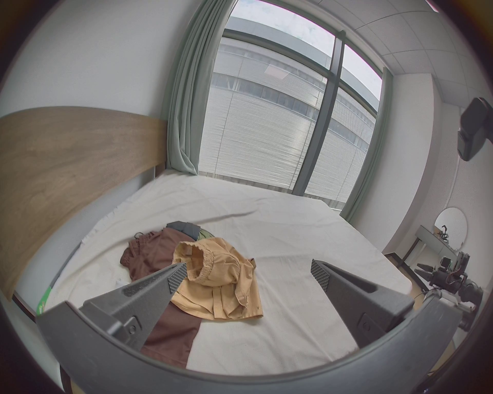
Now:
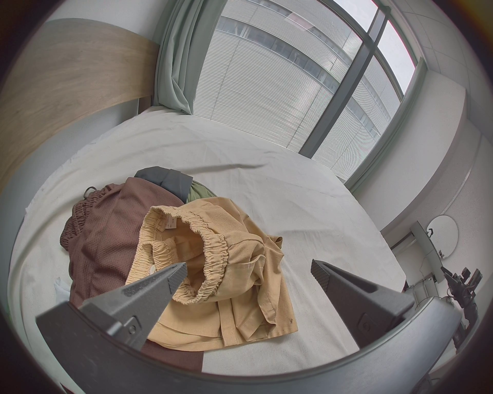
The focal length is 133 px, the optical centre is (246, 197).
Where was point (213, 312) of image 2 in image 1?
[210, 297]
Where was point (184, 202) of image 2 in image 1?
[195, 240]
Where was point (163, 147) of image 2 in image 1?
[179, 206]
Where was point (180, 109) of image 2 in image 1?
[188, 172]
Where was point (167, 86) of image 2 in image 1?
[177, 155]
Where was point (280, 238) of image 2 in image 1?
[253, 258]
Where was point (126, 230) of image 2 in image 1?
[166, 253]
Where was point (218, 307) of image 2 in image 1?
[212, 294]
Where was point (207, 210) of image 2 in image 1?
[207, 243]
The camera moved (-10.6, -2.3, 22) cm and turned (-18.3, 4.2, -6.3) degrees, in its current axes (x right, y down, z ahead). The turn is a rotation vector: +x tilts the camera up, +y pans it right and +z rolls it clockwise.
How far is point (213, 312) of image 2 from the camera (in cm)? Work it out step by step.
Same point in image 1: (210, 297)
Lens distortion: too large to triangulate
Estimated depth ≈ 17.2 cm
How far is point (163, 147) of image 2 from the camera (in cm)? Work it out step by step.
Same point in image 1: (179, 206)
Lens distortion: too large to triangulate
Estimated depth ≈ 44.4 cm
